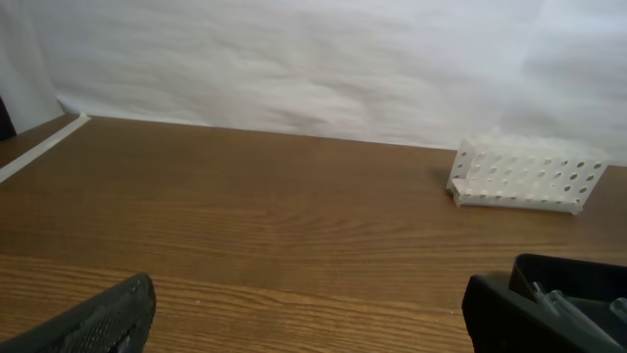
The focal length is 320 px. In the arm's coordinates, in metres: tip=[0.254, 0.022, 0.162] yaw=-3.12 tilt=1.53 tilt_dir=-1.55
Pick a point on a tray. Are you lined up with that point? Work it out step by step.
Tray: pixel (579, 279)
Going straight down, the gripper lands: below the picture
Offset right in the picture ≈ 0.275 m
Offset up in the picture ≈ 0.179 m
Picture right, in the arm's axes = (cos(yaw), sin(yaw)) = (cos(-3.12), sin(-3.12)) = (-1.000, -0.022)
Picture up, in the arm's axes = (-sin(yaw), cos(yaw)) = (0.022, -1.000)
Move = offset right × picture right + offset up × picture up = 0.275 × (-1.000, -0.022) + 0.179 × (0.022, -1.000) = (-0.271, -0.185) m
Goal = tip + move = (0.254, 0.022) + (-0.271, -0.185) = (-0.017, -0.163) m
Length of the move = √((-0.271)² + (-0.185)²) = 0.328 m
Lined up (within 0.02 m)? 0.328 ≥ 0.02, so no
